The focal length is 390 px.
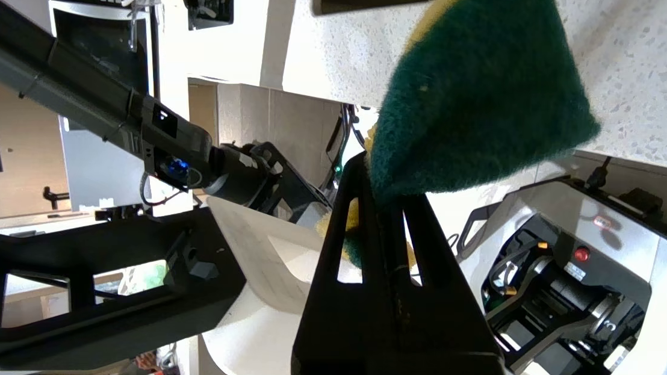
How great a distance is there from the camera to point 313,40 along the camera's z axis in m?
0.50

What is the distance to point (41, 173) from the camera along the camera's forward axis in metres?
2.93

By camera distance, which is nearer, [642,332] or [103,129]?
[103,129]

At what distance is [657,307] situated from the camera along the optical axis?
0.72 metres

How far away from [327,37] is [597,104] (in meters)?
0.32

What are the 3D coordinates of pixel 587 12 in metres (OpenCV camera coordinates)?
(0.153, -0.106, 0.228)

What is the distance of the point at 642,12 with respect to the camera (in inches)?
8.08

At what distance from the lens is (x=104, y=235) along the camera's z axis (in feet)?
0.90

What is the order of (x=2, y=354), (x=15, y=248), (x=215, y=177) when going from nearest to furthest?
(x=2, y=354)
(x=15, y=248)
(x=215, y=177)

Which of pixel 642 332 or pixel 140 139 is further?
pixel 642 332

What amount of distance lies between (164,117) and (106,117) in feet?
0.25

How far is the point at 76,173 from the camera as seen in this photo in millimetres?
1578

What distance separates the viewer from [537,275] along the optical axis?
0.93m

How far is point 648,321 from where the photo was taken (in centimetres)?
74.0

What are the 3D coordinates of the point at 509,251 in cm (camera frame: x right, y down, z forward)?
(45.6, 16.5, 99.4)

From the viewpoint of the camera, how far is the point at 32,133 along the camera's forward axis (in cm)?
281.2

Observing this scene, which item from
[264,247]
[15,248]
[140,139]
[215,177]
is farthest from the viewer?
[215,177]

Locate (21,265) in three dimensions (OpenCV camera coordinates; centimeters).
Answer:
(-20.2, 5.1, 25.4)

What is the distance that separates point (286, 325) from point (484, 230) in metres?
0.90

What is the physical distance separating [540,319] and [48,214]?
346.9cm

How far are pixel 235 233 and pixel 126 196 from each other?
164.4 cm

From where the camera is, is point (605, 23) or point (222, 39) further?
point (222, 39)

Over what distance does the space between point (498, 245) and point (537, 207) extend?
160mm
